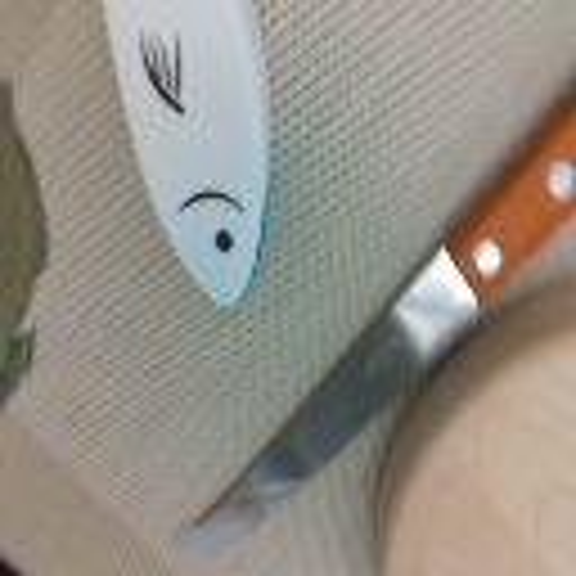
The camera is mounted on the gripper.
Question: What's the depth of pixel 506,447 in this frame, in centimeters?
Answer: Approximately 17.0 centimeters.

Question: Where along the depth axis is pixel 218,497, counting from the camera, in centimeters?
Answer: It's 20.6 centimeters away.

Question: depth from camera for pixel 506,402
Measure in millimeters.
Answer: Roughly 165 millimeters from the viewpoint.

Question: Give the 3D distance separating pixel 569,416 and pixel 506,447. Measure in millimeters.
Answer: About 19 millimeters apart.

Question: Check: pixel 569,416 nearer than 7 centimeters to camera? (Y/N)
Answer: N

